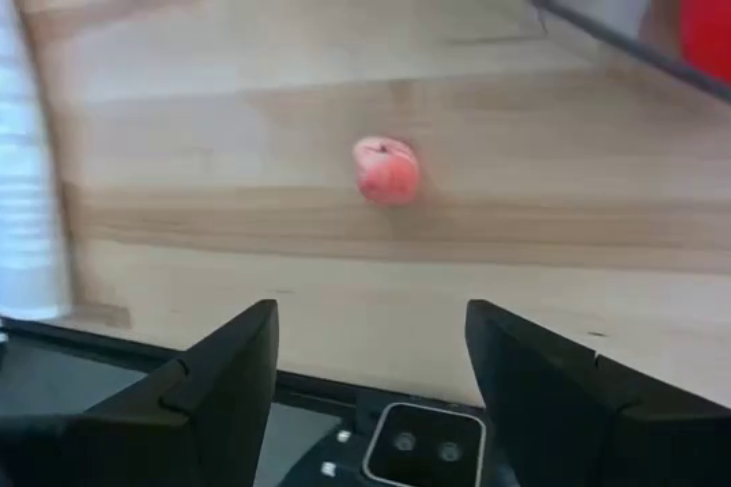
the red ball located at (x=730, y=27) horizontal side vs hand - Right
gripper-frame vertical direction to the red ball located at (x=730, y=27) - Up
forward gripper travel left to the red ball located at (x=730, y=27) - 3.3 cm
